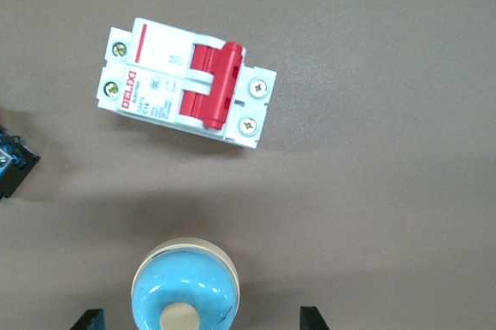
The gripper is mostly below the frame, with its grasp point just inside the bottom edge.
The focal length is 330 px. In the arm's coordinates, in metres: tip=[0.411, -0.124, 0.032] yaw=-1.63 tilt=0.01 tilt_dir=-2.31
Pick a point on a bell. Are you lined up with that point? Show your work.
Bell: pixel (186, 295)
Going straight down, the gripper lands at: (202, 309)
Offset right in the image ≈ -0.008 m
Offset up in the image ≈ 0.008 m
Image right, in the arm's axes = (cos(yaw), sin(yaw)) = (cos(-1.63), sin(-1.63)) = (-0.059, -0.998)
Image up, in the arm's axes = (-sin(yaw), cos(yaw)) = (0.998, -0.059)
Move = offset right × image right + offset up × image up = -0.008 × (-0.059, -0.998) + 0.008 × (0.998, -0.059) = (0.008, 0.008) m
Target = tip + move = (0.411, -0.124) + (0.008, 0.008) = (0.419, -0.116) m
Distance to move = √(0.008² + 0.008²) = 0.011 m
Lined up (within 0.02 m)? 0.011 < 0.02, so yes
